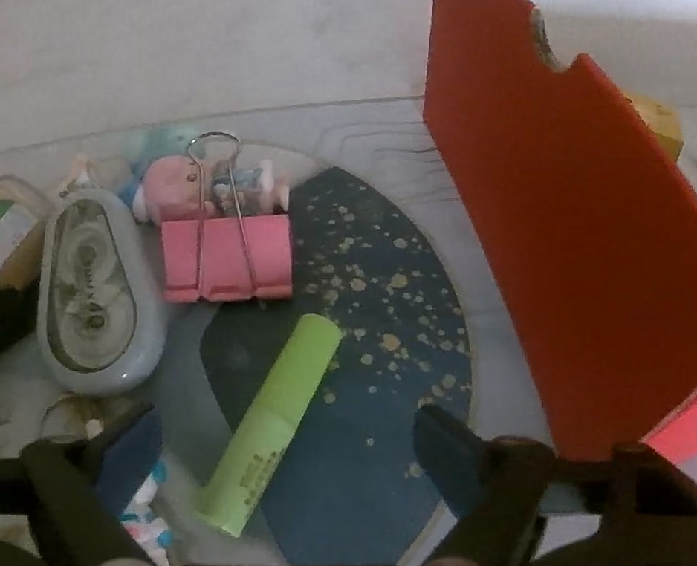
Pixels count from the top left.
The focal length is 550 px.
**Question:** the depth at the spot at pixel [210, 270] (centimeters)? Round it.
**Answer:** It's 21cm away.

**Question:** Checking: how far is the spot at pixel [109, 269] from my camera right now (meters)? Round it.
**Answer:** Somewhere near 0.19m.

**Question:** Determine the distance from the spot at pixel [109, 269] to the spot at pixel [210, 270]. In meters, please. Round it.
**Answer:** It's about 0.04m.

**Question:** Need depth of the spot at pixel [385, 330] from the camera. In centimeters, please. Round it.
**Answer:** I'd estimate 21cm.

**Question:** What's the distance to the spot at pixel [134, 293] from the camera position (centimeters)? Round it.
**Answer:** 18cm or so.

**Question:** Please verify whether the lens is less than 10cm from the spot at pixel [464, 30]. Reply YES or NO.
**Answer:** NO.

